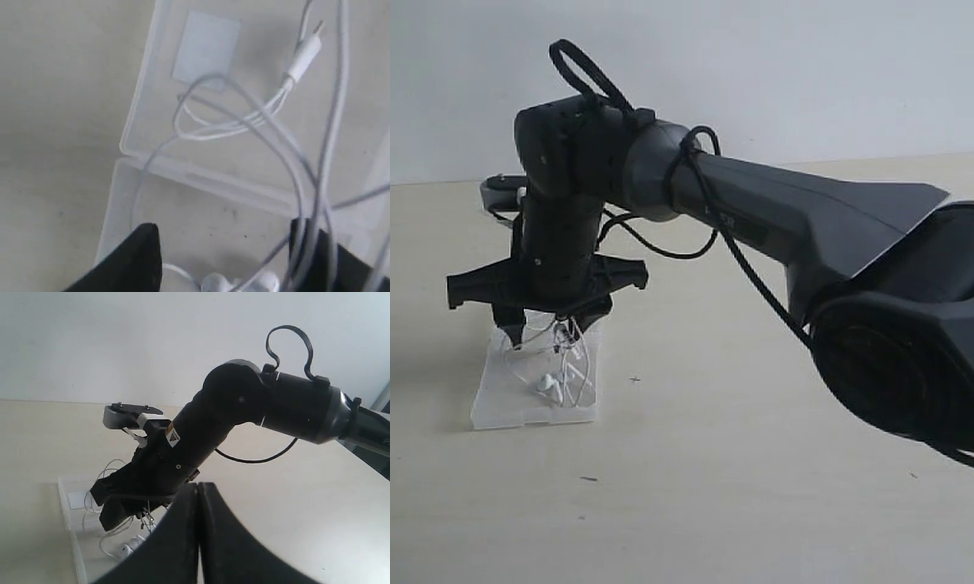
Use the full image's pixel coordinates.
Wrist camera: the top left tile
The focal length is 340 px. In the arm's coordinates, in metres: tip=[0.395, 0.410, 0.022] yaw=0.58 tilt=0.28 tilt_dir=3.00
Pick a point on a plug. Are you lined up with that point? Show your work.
Plug: pixel (302, 60)
Going straight down, the gripper lands at: (239, 210)
Error right in the image ≈ 0.024 m
Error up in the image ≈ 0.068 m
Image right, in the arm's axes = (cos(yaw), sin(yaw)) = (cos(0.58), sin(0.58)) = (0.836, 0.548)
Image up, in the arm's axes = (-sin(yaw), cos(yaw)) = (-0.548, 0.836)
Move = error right * image right + error up * image up = 0.024 * (0.836, 0.548) + 0.068 * (-0.548, 0.836) = (-0.017, 0.070) m
Target = tip + move = (0.395, 0.410) + (-0.017, 0.070) = (0.378, 0.480) m
Length of the move = sqrt((-0.017)^2 + 0.070^2) = 0.072 m
Lined up (within 0.02 m)? 0.072 >= 0.02, so no
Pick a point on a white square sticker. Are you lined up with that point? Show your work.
White square sticker: pixel (205, 46)
Going straight down, the gripper lands at: (239, 210)
Error right in the image ≈ -0.018 m
Error up in the image ≈ 0.074 m
Image right, in the arm's axes = (cos(yaw), sin(yaw)) = (cos(0.58), sin(0.58)) = (0.836, 0.548)
Image up, in the arm's axes = (-sin(yaw), cos(yaw)) = (-0.548, 0.836)
Move = error right * image right + error up * image up = -0.018 * (0.836, 0.548) + 0.074 * (-0.548, 0.836) = (-0.056, 0.052) m
Target = tip + move = (0.395, 0.410) + (-0.056, 0.052) = (0.339, 0.462) m
Length of the move = sqrt((-0.056)^2 + 0.052^2) = 0.076 m
Lined up (within 0.02 m)? 0.076 >= 0.02, so no
